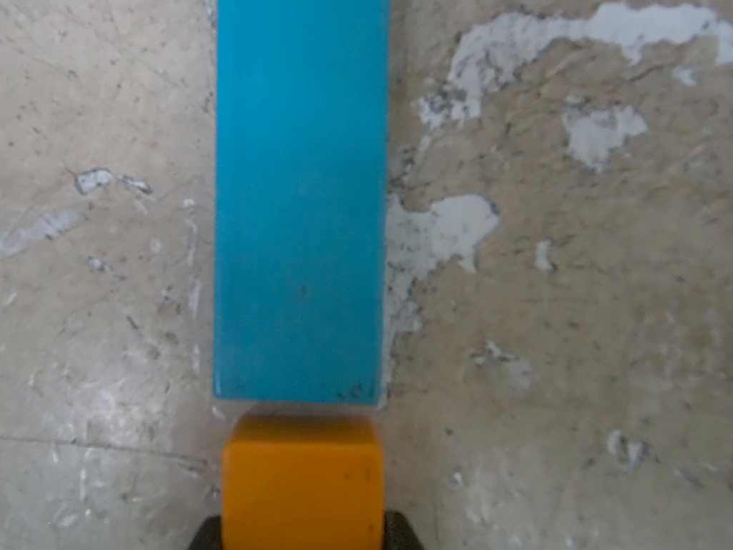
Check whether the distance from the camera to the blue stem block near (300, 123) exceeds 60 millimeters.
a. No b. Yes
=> b.
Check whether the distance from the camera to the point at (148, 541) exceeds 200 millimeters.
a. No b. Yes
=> a.
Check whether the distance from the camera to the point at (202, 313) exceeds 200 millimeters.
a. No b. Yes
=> a.
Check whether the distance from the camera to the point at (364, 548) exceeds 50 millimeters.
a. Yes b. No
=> a.
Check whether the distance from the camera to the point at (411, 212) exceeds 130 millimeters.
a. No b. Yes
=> a.
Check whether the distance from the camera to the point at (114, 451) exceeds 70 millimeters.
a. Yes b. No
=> a.
